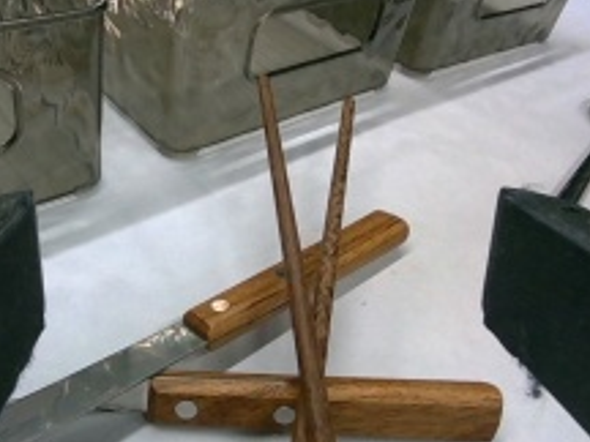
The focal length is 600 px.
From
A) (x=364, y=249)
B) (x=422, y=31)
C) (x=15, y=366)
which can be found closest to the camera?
(x=15, y=366)

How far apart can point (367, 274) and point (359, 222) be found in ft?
0.064

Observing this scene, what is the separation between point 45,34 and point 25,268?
111mm

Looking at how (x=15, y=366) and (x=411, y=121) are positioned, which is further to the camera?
(x=411, y=121)

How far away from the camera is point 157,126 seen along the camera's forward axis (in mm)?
249

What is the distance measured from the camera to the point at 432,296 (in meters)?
0.224

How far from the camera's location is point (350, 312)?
0.210m

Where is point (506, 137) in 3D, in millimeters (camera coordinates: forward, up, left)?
(321, 44, -108)

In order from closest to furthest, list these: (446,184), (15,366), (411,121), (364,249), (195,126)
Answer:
(15,366), (364,249), (195,126), (446,184), (411,121)

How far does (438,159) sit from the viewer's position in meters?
0.294

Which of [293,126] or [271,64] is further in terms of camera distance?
[271,64]

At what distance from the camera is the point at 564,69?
1.320 ft

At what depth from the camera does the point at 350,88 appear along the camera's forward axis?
311 millimetres

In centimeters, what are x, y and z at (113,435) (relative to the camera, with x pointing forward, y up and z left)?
(15.8, -5.8, 4.9)

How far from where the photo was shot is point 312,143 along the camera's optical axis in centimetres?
28.3

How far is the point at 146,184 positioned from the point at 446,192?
13.3cm

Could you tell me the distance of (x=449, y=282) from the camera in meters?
0.230

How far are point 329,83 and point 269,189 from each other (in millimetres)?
75

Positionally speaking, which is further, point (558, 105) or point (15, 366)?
point (558, 105)

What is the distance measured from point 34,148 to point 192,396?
0.102 meters

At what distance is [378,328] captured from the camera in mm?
207

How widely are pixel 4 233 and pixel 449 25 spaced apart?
30.7cm

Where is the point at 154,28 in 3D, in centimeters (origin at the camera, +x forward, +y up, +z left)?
(22.2, 7.5, 5.5)
